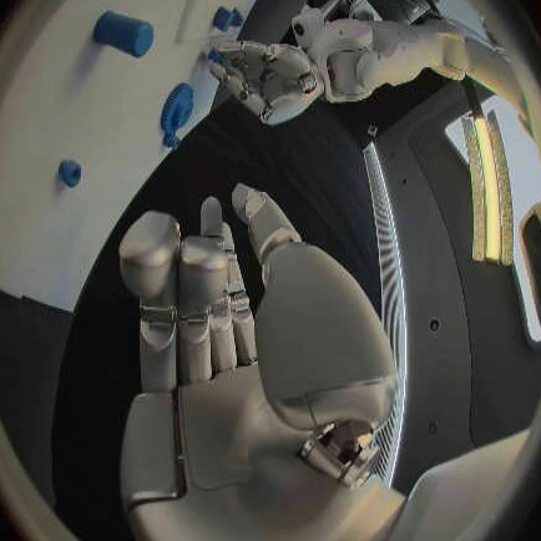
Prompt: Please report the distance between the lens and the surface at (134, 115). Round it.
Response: 4 in.

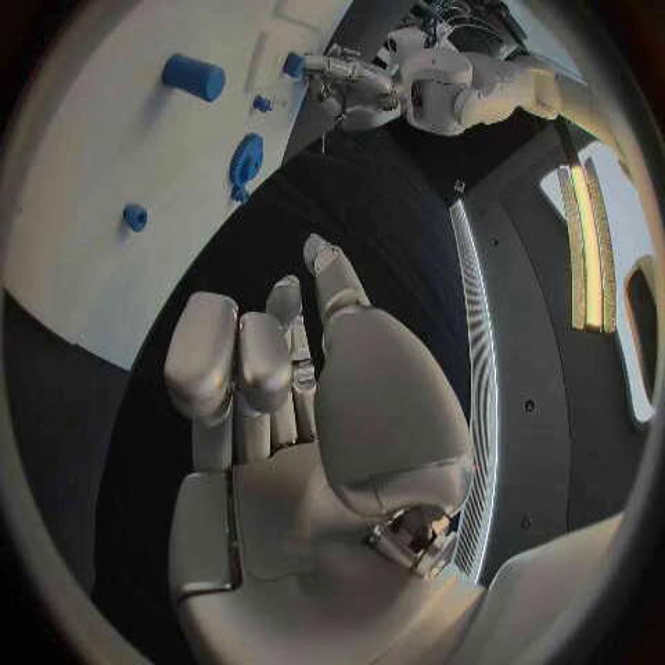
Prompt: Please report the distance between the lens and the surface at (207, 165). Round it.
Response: 5 in.

